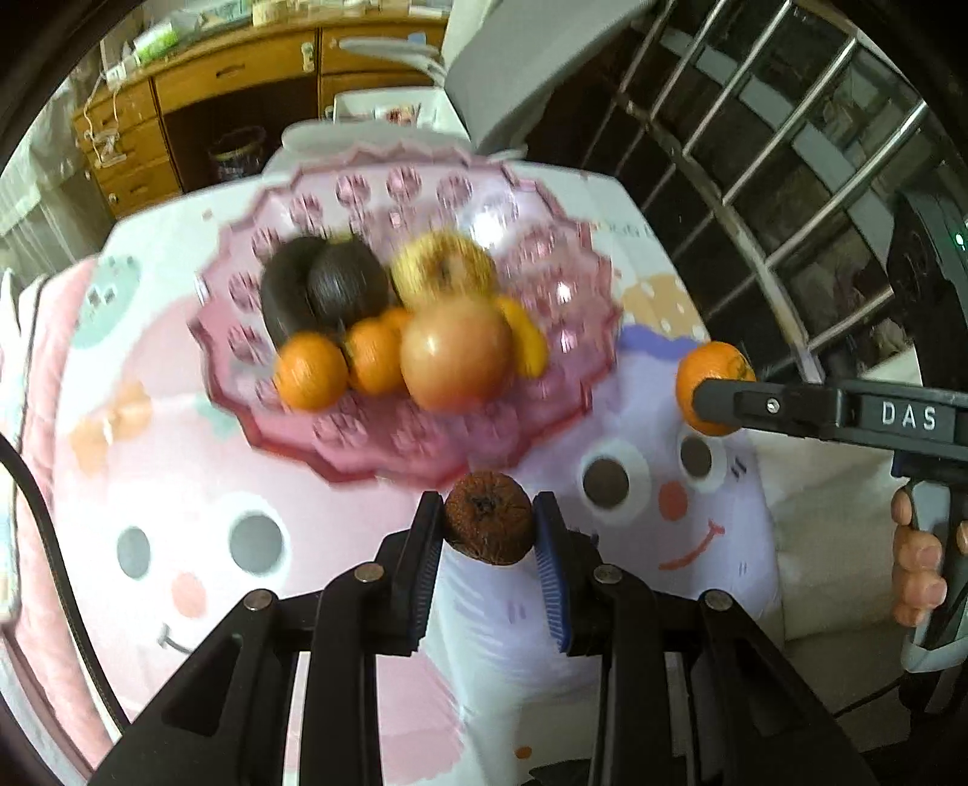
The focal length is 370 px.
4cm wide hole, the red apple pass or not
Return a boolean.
False
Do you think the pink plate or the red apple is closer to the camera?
The red apple
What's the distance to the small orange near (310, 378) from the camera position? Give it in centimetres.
Approx. 17.0cm
